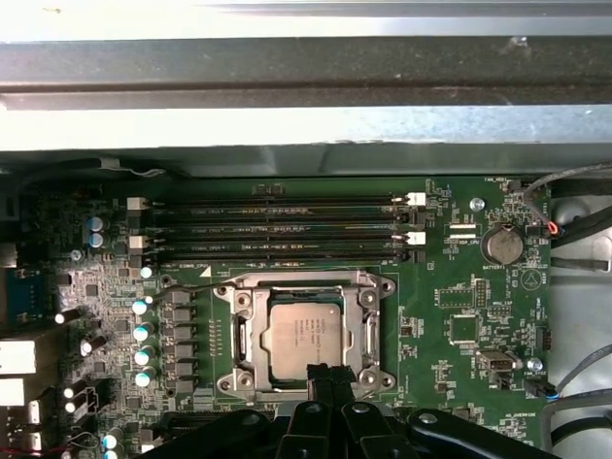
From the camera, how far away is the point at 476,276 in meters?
0.22

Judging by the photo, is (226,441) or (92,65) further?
(226,441)

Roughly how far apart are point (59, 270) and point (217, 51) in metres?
0.20

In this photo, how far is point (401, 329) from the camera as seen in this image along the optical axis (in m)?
0.22

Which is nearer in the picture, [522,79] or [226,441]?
[522,79]

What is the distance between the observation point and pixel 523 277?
0.22 meters

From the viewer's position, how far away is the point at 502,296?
221mm

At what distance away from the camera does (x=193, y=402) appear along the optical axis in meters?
0.22

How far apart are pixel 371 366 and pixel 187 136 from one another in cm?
18.4

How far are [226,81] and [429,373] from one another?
0.21 m

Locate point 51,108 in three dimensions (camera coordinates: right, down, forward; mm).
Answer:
(-45, -21, 67)

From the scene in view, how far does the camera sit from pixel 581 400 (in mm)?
188

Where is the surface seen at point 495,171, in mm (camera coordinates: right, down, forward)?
(98, -30, 198)

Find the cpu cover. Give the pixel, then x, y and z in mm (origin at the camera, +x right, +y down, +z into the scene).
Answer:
(369, 321), at (36, 52, 214)

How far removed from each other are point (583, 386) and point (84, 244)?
1.031ft

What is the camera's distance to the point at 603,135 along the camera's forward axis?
70mm

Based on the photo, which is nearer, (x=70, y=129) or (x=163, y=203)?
(x=70, y=129)

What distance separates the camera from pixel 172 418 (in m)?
0.22
